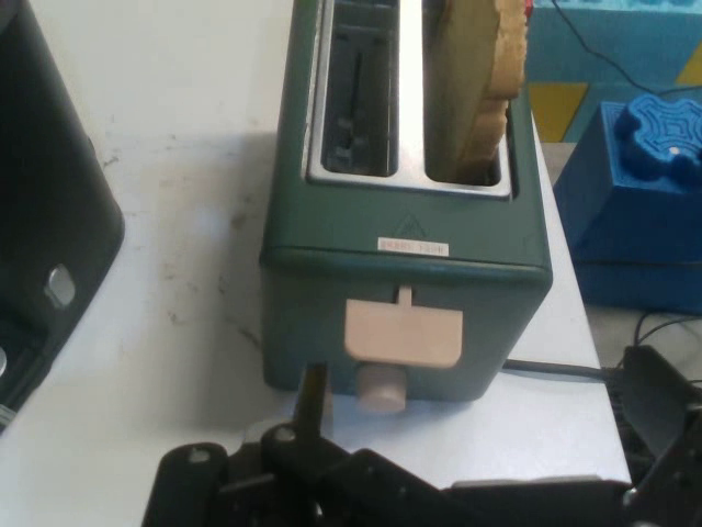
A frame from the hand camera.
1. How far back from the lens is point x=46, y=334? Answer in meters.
0.385 m.
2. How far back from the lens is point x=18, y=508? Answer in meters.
0.356 m.
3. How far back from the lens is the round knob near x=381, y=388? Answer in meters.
0.313 m.
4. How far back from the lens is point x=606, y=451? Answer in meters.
0.405 m.
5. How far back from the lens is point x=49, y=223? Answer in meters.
0.356 m.
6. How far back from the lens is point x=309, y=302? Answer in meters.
0.302 m.
